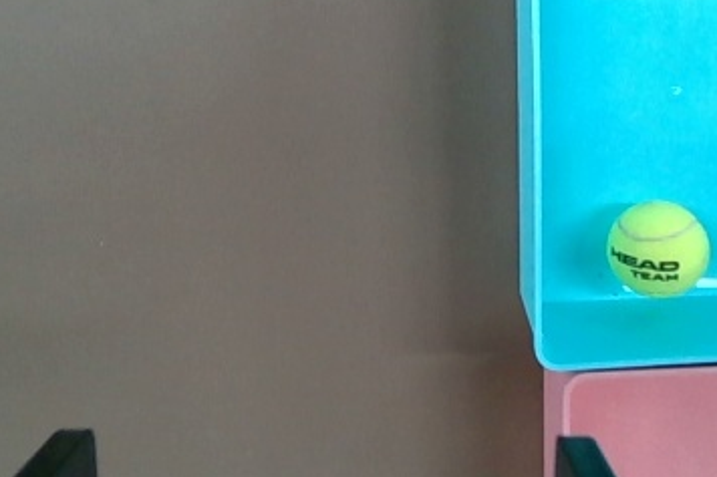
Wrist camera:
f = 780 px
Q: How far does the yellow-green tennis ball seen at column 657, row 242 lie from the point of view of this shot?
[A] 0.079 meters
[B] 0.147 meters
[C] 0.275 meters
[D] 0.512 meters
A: D
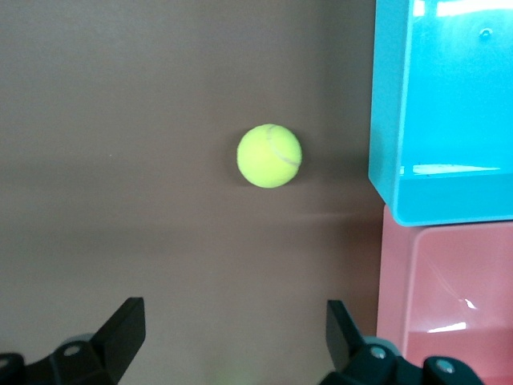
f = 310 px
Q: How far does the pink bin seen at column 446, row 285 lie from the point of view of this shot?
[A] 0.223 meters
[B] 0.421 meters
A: B
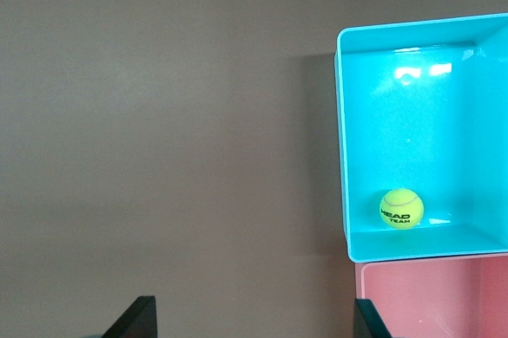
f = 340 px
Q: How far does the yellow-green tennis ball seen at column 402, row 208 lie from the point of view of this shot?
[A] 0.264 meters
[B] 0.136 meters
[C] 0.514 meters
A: C
